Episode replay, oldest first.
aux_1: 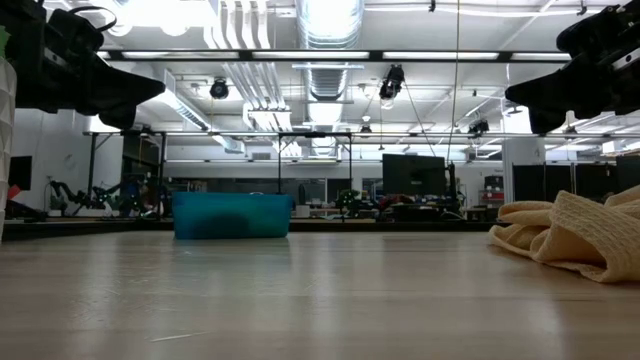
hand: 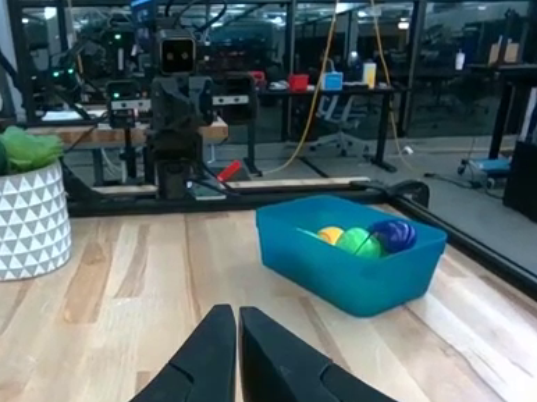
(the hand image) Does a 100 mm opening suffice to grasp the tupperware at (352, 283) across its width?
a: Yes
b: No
b: No
